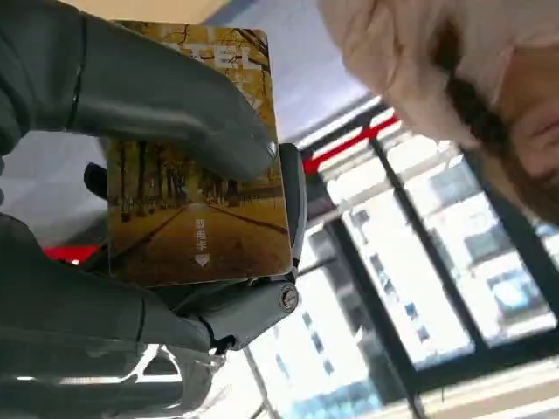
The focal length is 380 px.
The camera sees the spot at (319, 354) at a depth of 314.7 cm.
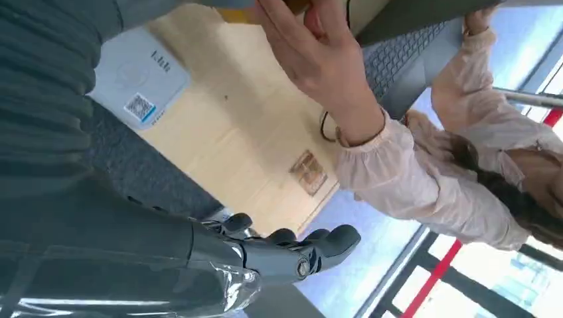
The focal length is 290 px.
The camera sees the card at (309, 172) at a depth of 52.5 cm.
